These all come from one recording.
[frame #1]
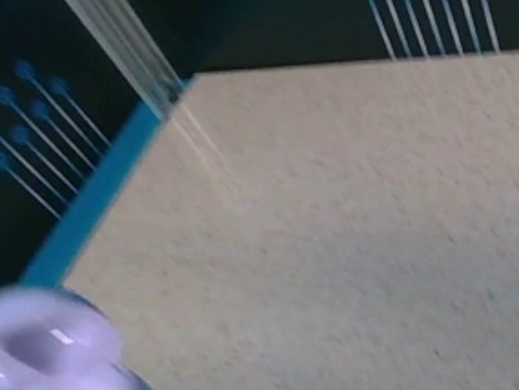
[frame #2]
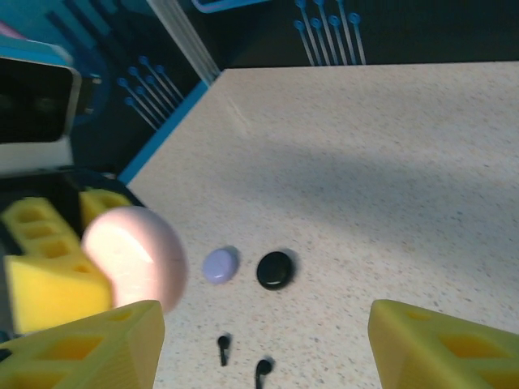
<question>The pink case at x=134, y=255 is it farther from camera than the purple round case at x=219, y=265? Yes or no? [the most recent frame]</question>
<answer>No</answer>
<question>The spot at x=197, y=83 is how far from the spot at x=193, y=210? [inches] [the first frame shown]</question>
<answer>8.6</answer>
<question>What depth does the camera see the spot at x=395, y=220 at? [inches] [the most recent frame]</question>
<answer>14.7</answer>
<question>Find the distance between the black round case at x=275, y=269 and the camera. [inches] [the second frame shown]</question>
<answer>15.1</answer>
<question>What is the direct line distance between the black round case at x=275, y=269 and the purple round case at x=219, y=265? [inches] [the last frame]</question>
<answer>3.3</answer>
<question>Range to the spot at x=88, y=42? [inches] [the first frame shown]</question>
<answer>33.7</answer>
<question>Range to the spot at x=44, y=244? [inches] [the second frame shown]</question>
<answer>5.0</answer>
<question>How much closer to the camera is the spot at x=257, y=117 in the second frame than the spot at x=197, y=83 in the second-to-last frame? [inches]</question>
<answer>10.2</answer>
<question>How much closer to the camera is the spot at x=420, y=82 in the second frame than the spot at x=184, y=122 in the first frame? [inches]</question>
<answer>13.7</answer>
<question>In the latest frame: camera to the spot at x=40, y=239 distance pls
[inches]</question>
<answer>5.0</answer>
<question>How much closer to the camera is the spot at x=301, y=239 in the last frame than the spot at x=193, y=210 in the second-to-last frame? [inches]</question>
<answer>12.0</answer>
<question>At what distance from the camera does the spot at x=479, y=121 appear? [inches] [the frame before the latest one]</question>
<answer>24.3</answer>
